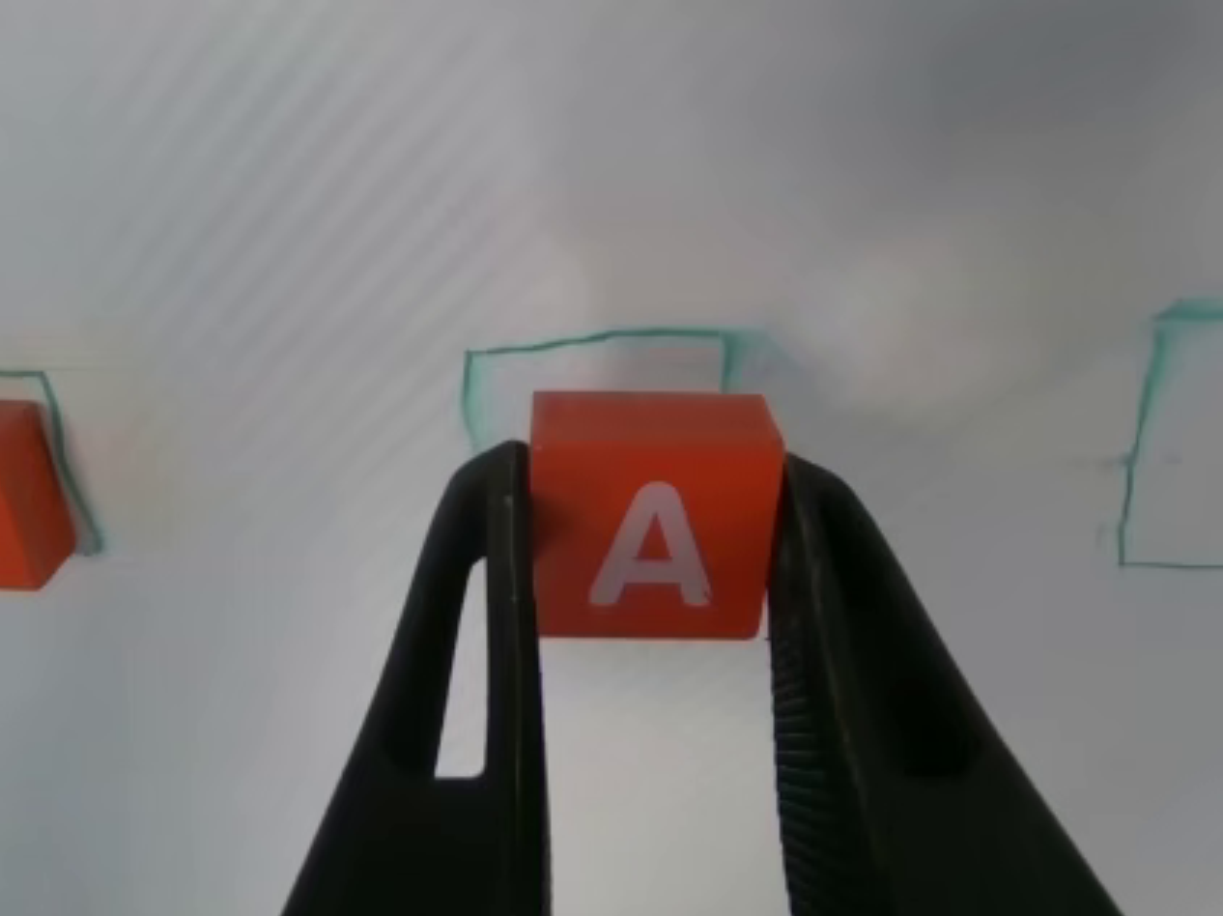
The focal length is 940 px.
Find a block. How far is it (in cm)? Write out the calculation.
Pixel: (653, 462)
Edge pixels: (534, 514), (775, 514)
Apparent size = 775 - 534 = 241 px
Actual size ≈ 2.9 cm
Distance = focal length · actual size / apparent size = 940 · 2.9 / 241 = 11.3 cm
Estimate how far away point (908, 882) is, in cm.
6.8
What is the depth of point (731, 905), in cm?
22.0
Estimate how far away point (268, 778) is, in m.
0.202
